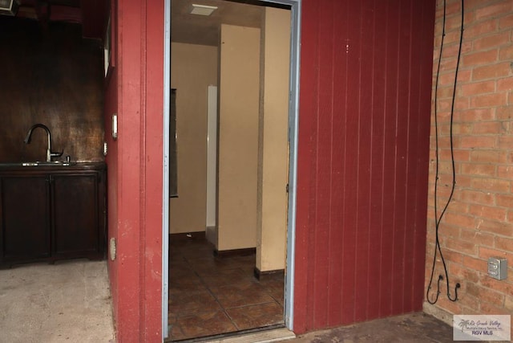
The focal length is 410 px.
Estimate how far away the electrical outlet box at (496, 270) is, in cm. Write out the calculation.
Edges: (497, 257), (497, 280)
True size ≈ 14.2 cm
Size in pixels = 280 - 257 = 23 px
Distance from the camera = focal length * true size / size in pixels = 410 * 14.2 / 23 = 253.1 cm
